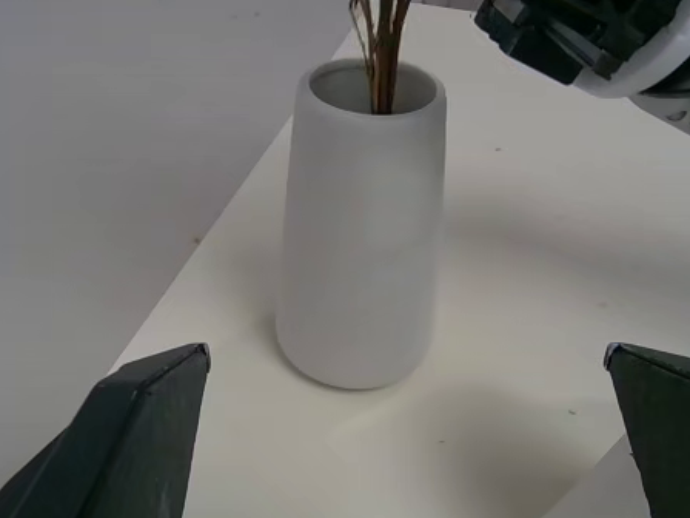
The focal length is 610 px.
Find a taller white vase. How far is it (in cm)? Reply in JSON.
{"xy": [362, 225], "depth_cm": 24.0}
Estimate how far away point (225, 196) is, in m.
0.428
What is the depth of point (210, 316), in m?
0.344
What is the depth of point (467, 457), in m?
0.286
